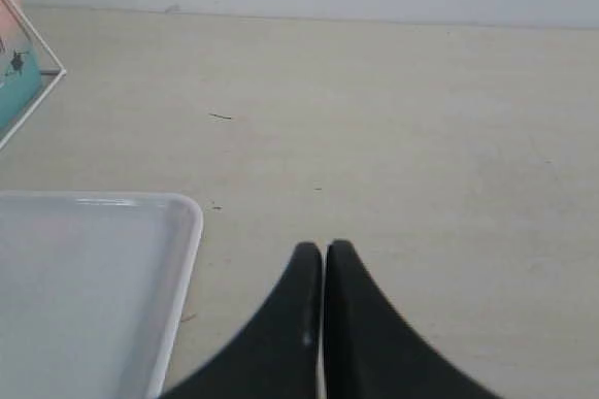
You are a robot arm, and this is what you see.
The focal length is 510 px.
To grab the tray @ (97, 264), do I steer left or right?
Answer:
Left
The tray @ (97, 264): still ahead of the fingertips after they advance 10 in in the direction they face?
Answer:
No
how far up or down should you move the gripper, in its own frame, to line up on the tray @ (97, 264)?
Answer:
4.6 in down
